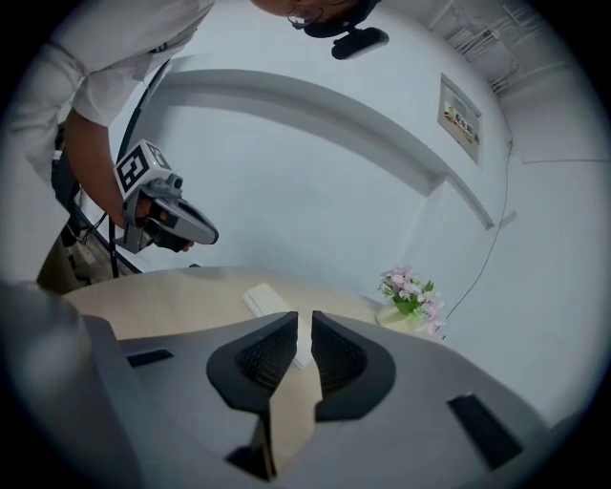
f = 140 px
Input: Let me check the distance from pixel 195,285 to pixel 207,258. (Unit: cm) No need to be exact. Digits only.
Output: 59
Input: what depth is pixel 284,288 at
(Unit: cm) No need to be exact. Digits only.
Output: 35
Input: Could you check if pixel 195,285 is closer to the camera than 50 cm?
Output: yep
Input: What's farther from the viewpoint: pixel 188,281 or pixel 238,140?
Output: pixel 238,140
